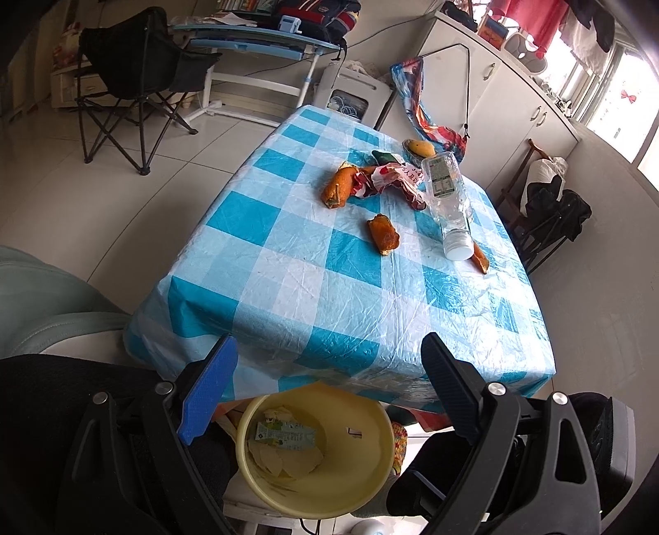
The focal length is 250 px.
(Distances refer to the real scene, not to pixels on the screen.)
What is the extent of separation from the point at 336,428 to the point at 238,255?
0.421m

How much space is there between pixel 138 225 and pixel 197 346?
0.708m

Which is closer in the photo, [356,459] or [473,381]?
[473,381]

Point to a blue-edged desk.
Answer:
[255,37]

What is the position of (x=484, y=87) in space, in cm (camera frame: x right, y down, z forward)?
(81.0, -93.2, 87.7)

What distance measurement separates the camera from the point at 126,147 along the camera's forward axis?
32.16 inches

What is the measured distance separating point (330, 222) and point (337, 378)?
0.523 feet

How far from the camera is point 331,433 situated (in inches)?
17.61

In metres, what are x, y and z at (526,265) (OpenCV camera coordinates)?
(1.111, -0.010, 1.107)

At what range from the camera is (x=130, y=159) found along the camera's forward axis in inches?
27.96

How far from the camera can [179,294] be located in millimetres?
161

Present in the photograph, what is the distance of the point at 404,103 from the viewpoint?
102.8 cm

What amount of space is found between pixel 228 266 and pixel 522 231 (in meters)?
1.494

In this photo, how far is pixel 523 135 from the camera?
1.003 metres

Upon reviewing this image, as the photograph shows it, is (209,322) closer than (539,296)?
Yes

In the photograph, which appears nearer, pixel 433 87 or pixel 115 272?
pixel 115 272

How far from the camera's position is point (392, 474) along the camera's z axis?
357mm

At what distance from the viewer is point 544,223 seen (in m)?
0.910
